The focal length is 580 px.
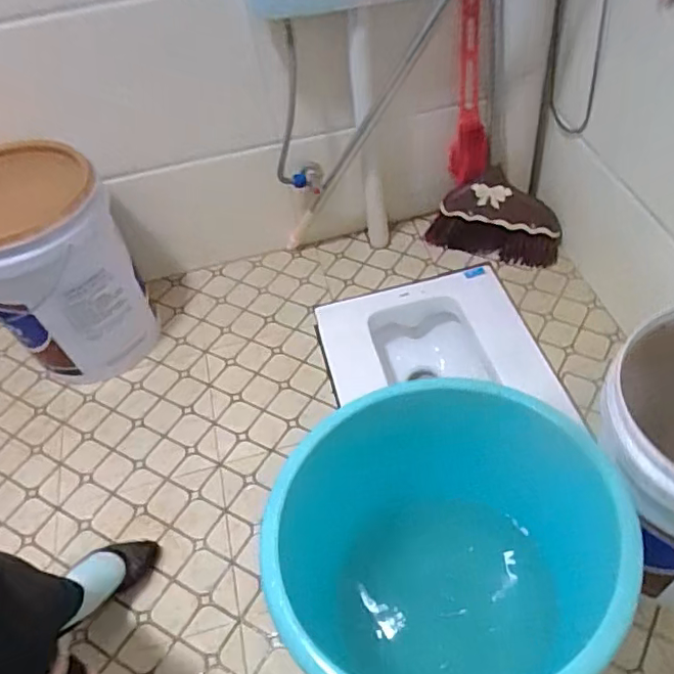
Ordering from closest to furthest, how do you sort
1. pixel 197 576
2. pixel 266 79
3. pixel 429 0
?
pixel 197 576 < pixel 429 0 < pixel 266 79

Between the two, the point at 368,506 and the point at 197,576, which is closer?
the point at 368,506

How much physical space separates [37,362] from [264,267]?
561mm

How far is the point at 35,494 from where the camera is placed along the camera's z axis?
3.776ft

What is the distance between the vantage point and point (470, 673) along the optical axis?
28.39 inches

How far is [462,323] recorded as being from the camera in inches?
55.07

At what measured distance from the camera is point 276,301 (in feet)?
4.771

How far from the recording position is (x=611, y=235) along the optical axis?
1.268 m

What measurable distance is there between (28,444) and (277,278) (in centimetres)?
65.8

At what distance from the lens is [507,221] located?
4.571 feet

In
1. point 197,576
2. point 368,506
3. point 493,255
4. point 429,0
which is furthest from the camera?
point 493,255

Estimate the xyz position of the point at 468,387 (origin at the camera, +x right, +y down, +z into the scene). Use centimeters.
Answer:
(16.6, 6.4, 71.6)

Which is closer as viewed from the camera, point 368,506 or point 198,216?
point 368,506

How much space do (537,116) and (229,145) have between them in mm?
827

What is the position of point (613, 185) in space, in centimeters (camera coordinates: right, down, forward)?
(59.7, -32.1, 125.8)

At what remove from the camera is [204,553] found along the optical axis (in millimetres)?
1008

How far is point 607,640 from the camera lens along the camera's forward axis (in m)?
0.492

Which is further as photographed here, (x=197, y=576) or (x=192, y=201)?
(x=192, y=201)

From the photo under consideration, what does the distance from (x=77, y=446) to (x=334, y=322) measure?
62.0cm

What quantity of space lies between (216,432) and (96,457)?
24.0 centimetres

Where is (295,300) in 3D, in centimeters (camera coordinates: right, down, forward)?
(-9.7, -8.2, 145.1)

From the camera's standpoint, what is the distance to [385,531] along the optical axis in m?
0.778

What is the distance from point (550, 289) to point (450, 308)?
238mm
